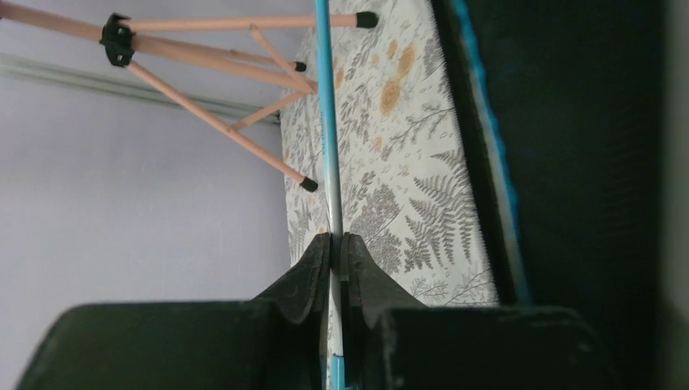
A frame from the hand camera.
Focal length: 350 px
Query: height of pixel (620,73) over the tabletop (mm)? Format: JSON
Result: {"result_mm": 0}
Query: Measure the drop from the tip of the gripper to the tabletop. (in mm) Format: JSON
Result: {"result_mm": 133}
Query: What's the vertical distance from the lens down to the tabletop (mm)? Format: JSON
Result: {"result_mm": 197}
